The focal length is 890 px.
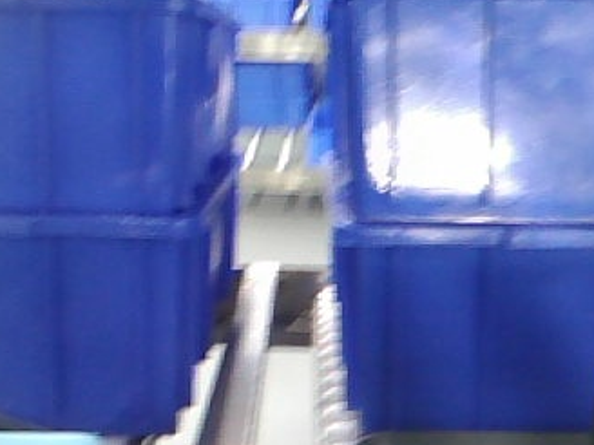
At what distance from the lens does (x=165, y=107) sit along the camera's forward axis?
62.2cm

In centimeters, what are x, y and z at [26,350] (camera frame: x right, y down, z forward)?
(-20.0, 9.4, 66.4)

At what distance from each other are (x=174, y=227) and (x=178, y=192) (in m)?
0.027

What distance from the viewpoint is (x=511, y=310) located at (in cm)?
64.9

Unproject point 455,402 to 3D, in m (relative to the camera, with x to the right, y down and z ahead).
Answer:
(0.117, 0.133, 0.674)

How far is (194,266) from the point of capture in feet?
2.268

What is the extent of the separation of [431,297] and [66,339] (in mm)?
270

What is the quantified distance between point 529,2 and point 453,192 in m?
0.142

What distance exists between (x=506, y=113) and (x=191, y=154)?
0.765 feet

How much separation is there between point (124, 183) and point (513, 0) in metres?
0.298

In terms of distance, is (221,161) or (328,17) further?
(221,161)

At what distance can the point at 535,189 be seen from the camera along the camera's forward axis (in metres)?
0.637

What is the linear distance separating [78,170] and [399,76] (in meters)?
0.237

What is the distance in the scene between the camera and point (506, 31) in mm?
602

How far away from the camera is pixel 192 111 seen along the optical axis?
26.40 inches

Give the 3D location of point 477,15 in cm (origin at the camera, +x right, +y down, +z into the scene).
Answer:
(12.2, -14.1, 59.9)

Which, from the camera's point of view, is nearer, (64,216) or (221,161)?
(64,216)

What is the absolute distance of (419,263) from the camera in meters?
0.645

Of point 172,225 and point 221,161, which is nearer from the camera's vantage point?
point 172,225

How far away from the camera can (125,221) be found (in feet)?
2.105

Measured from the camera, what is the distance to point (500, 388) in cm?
66.9
